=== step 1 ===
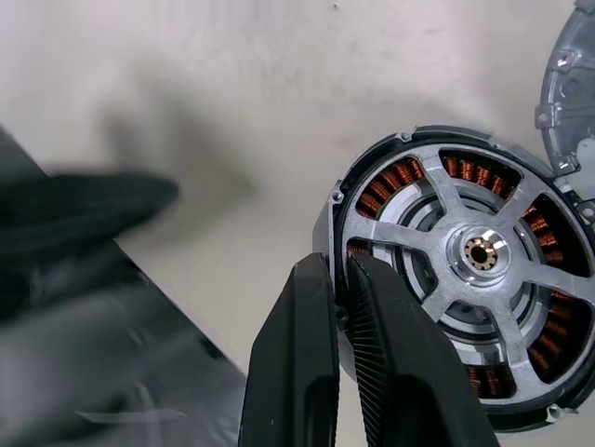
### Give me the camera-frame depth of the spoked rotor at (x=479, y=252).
0.097 m

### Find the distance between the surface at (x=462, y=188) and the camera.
0.107 m

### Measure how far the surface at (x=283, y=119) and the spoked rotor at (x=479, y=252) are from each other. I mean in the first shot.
0.112 m

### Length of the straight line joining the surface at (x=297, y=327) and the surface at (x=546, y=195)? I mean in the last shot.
0.083 m

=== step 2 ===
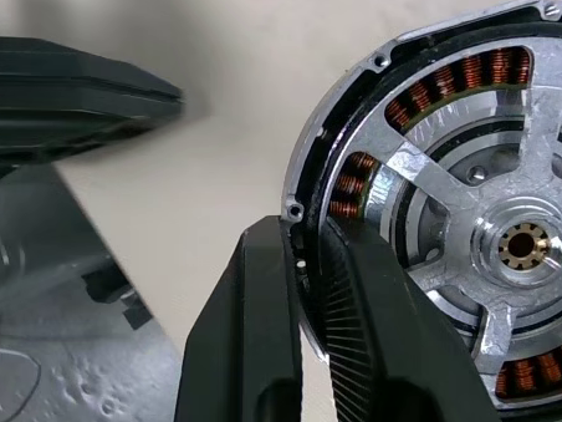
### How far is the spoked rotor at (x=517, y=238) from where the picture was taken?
0.092 m

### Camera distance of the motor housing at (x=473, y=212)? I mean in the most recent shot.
0.090 m

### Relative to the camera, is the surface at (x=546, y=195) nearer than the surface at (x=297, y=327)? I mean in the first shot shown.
nope

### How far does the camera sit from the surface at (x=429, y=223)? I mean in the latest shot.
0.097 m

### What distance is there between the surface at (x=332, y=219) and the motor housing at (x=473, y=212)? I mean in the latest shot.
0.025 m

